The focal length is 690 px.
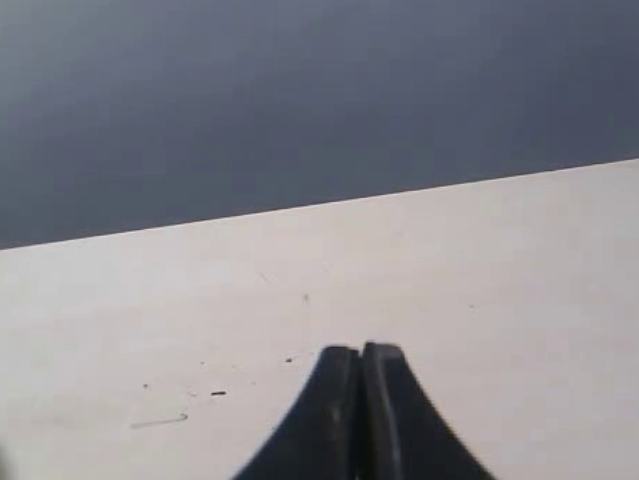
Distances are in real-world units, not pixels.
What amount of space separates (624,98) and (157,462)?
70.9cm

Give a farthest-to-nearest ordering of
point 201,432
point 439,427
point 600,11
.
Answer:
point 600,11 > point 201,432 > point 439,427

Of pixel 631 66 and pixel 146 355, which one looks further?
pixel 631 66

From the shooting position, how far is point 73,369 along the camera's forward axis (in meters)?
0.52

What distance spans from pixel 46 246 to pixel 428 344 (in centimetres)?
44.2

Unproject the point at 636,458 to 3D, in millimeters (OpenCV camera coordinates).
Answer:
(164, 113, 356)

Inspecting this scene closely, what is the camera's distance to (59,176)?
928mm

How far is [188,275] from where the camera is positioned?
24.36 inches

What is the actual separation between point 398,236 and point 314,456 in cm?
53.8

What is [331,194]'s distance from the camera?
0.92 metres

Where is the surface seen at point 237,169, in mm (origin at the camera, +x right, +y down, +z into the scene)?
(-108, -93, 915)

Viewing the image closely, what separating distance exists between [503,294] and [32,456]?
0.33 metres

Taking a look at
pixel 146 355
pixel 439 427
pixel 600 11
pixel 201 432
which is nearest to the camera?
pixel 439 427

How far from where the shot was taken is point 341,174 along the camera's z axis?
910mm

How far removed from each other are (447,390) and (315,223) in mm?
277

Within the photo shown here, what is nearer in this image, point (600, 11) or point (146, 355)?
point (146, 355)

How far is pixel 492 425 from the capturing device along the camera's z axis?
39.5cm

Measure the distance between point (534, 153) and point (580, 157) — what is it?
0.06 meters

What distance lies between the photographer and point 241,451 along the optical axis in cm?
41.5

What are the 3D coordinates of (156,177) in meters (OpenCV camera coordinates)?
(-0.214, -0.083, 0.924)

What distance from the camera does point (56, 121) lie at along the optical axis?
2.927 ft

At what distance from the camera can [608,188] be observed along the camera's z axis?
2.048 ft

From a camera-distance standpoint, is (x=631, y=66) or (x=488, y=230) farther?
(x=631, y=66)
